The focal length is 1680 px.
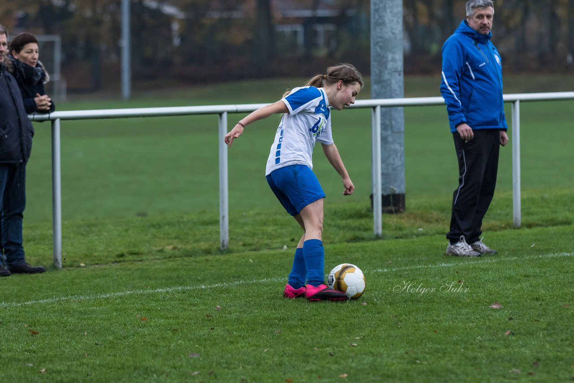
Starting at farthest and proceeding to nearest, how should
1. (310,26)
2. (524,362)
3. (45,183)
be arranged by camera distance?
(310,26)
(45,183)
(524,362)

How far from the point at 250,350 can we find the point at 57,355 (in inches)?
37.9

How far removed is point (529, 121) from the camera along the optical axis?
4481 centimetres

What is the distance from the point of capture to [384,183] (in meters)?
17.3

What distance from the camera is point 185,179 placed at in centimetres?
2678

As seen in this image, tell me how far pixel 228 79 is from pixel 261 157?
46781mm

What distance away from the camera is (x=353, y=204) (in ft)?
61.8

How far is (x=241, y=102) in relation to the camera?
212ft

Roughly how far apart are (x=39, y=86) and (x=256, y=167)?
15287 millimetres

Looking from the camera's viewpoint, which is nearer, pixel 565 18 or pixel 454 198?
pixel 454 198

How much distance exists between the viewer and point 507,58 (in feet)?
211

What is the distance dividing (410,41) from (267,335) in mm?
61972

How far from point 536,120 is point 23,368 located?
3821 cm

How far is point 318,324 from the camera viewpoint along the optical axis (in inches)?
361

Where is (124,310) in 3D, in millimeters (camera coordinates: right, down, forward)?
(-987, 725, 10203)

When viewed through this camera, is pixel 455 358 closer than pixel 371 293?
Yes

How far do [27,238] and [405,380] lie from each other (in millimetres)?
9352

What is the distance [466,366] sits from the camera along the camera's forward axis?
752 cm

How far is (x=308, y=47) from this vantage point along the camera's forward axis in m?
76.2

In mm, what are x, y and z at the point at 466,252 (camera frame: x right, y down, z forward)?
(1402, 478, 13078)

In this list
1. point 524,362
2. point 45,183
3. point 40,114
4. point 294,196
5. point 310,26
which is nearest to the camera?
point 524,362

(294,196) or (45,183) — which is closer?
(294,196)

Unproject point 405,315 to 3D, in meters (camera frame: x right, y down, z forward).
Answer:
(0.66, 0.70, 9.41)
